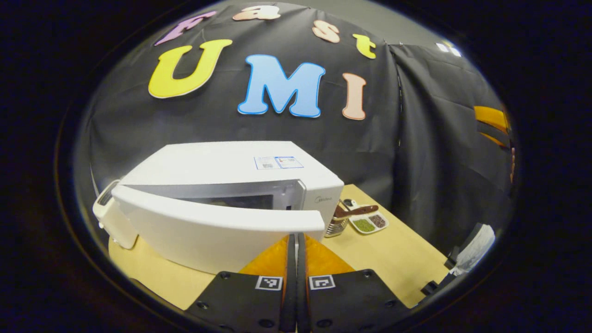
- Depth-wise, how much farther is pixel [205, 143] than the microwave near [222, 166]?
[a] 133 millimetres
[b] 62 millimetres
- a
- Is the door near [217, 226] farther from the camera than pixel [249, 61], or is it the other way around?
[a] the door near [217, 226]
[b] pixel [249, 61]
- b
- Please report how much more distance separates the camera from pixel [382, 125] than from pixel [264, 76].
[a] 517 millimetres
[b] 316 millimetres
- b
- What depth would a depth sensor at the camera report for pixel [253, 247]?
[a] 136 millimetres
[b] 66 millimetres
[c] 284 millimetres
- a
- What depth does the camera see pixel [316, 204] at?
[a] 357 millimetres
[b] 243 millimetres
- b
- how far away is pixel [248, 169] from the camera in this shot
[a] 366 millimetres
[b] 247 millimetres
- b
